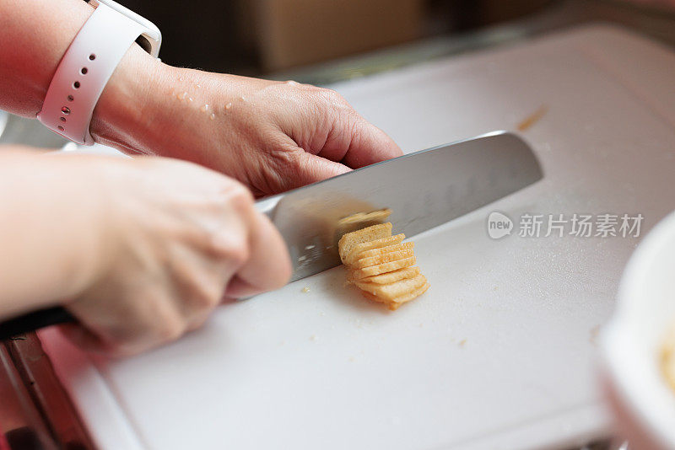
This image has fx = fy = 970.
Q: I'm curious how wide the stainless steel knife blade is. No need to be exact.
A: 2 inches or so.
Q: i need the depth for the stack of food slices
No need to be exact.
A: Close to 20 inches.
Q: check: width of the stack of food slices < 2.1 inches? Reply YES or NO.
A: YES
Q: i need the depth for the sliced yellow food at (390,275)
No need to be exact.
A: Its depth is about 20 inches.
